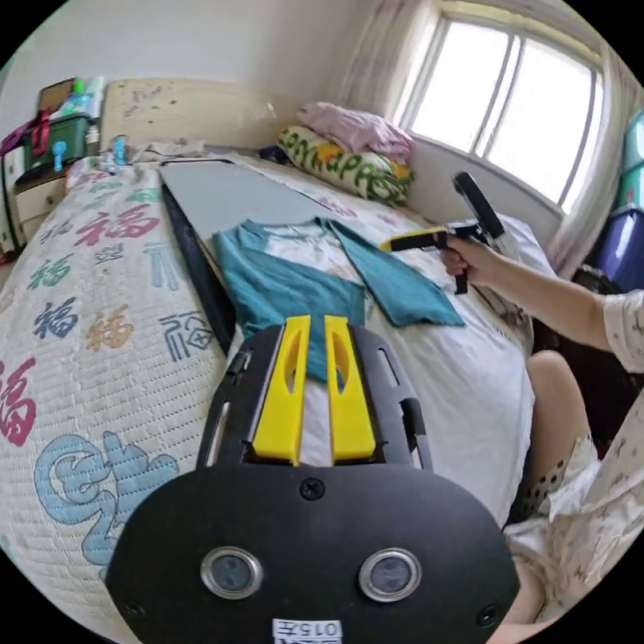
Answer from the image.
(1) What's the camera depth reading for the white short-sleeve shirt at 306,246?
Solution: about 53.8cm
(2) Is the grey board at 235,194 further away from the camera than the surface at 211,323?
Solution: yes
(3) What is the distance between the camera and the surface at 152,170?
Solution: about 86.2cm
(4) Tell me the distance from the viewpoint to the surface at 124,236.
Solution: about 40.1cm
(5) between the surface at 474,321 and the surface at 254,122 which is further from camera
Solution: the surface at 254,122
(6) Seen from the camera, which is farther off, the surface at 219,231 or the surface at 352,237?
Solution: the surface at 352,237
